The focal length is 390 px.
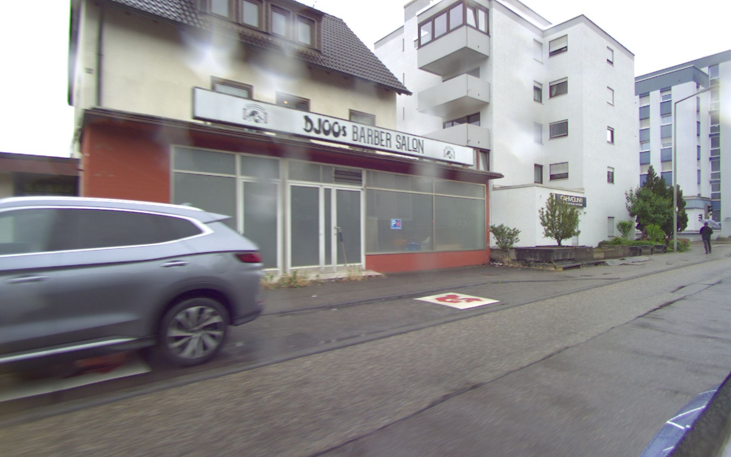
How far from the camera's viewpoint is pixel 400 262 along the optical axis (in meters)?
12.2

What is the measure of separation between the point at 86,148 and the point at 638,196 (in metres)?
29.9

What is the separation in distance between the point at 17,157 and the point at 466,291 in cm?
1055

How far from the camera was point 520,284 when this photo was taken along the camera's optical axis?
970 centimetres

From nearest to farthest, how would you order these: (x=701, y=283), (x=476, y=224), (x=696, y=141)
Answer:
(x=701, y=283), (x=476, y=224), (x=696, y=141)

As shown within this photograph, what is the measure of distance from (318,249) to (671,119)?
5513 cm

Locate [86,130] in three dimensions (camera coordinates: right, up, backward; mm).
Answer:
(-5202, 1755, -7302)

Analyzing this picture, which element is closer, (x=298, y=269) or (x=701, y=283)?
(x=298, y=269)

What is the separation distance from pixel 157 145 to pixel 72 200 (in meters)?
4.81

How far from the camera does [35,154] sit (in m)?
9.08

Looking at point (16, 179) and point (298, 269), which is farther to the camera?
point (16, 179)

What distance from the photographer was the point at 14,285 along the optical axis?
3132 millimetres

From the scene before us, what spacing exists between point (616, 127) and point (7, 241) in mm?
33319

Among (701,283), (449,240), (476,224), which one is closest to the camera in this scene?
(701,283)

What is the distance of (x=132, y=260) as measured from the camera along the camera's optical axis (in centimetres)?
376

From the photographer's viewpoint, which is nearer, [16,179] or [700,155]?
[16,179]

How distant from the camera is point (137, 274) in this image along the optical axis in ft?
12.3

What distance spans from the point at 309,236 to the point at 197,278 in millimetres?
6211

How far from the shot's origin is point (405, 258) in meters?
12.3

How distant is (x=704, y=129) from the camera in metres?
46.7

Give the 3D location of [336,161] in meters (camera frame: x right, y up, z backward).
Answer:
(-0.78, 1.77, -10.79)

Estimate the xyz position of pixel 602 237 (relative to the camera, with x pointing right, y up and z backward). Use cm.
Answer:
(1584, -59, -2650)

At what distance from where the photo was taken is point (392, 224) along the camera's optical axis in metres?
12.0
